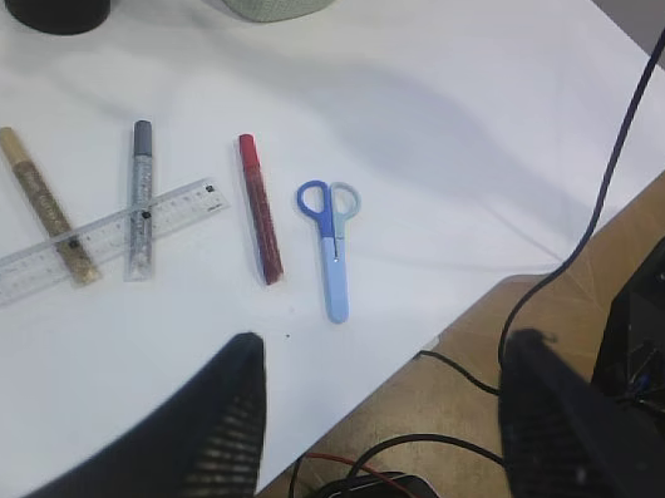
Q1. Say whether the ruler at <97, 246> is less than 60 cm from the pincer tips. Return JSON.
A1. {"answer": true}

